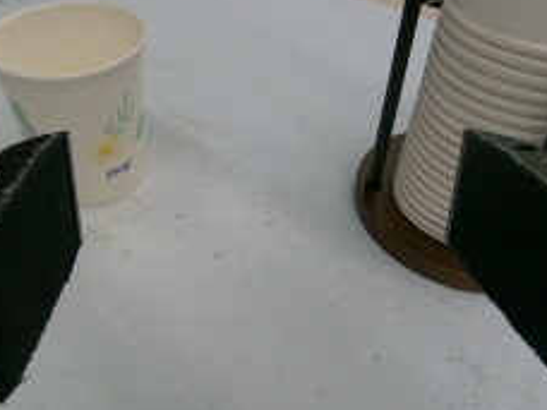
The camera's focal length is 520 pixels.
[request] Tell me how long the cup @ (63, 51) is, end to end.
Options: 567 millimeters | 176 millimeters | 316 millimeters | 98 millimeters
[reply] 98 millimeters
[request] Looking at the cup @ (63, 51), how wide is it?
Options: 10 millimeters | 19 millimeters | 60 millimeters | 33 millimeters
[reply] 60 millimeters
